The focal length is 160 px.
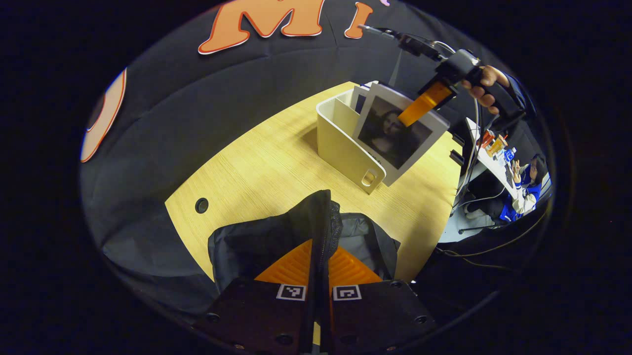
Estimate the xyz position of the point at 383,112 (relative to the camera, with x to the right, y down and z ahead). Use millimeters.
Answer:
(124, -142, 242)

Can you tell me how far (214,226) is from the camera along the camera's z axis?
1.218ft

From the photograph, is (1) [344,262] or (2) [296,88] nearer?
(1) [344,262]

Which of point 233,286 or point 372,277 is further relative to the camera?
point 372,277

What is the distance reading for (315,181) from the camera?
1.473 ft

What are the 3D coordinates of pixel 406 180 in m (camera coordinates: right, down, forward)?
(0.298, -0.005, 0.459)

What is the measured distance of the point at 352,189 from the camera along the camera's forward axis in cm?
44.0

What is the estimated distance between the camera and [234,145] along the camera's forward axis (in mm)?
509

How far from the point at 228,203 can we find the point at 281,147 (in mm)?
268

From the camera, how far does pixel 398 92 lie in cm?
19.2

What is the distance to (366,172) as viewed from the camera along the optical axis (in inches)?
14.63

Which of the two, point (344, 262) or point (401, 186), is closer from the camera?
point (344, 262)

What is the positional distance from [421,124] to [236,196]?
0.485 meters

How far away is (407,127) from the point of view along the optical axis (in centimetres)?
22.6

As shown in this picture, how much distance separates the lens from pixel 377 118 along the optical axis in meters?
0.263

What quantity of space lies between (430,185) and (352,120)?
374 mm

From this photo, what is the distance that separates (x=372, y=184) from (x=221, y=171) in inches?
18.32

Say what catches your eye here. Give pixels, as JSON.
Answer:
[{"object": "schoolbag", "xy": [276, 237]}]
